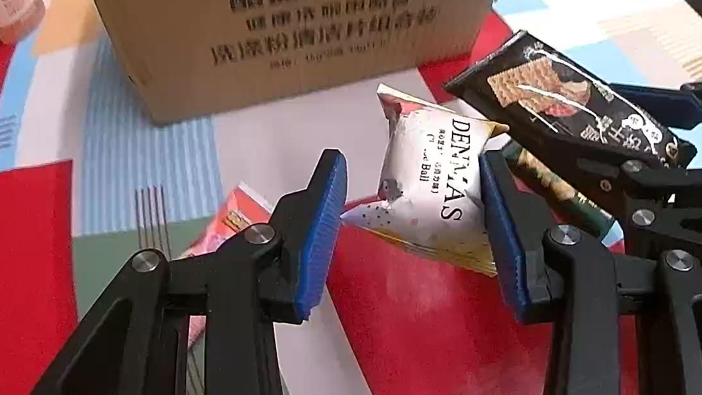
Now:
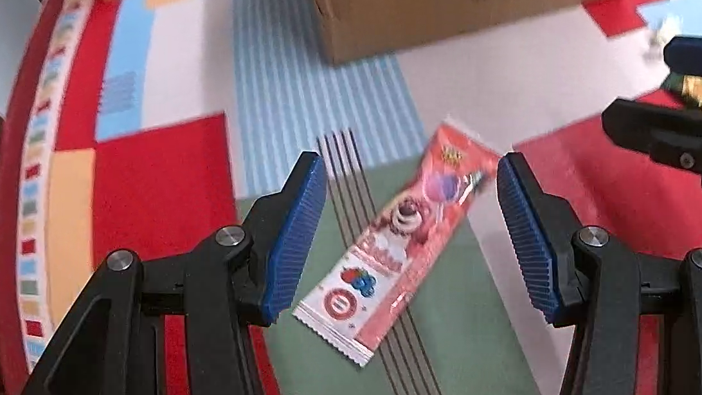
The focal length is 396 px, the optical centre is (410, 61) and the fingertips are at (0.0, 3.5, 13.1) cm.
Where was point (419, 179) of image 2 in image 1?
[203, 239]
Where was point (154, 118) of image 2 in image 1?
[24, 158]
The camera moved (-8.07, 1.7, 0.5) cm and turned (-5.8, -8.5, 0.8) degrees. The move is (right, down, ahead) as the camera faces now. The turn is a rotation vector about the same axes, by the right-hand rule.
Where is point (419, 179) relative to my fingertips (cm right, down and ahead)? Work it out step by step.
In image 1: (203, 239)
Lens distortion: too large to triangulate
Depth by eye ≈ 18.1 cm
Right of the camera ≈ 0.4 cm
Down from the camera ≈ 5.6 cm
Offset = (right, down, depth) - fingertips = (0.4, 5.6, 18.1) - (0.0, 3.5, 13.1) = (0.4, 2.1, 5.0) cm
Between the fingers? no
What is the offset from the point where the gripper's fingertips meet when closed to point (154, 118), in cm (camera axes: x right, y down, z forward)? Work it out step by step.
In image 1: (24, 158)
Lens distortion: too large to triangulate
Depth by eye ≈ 20.5 cm
Right of the camera ≈ -15.8 cm
Down from the camera ≈ 3.5 cm
Offset = (right, down, depth) - fingertips = (-15.8, 3.5, 20.5) - (0.0, 3.5, 13.1) = (-15.8, 0.0, 7.4) cm
Between the fingers? no
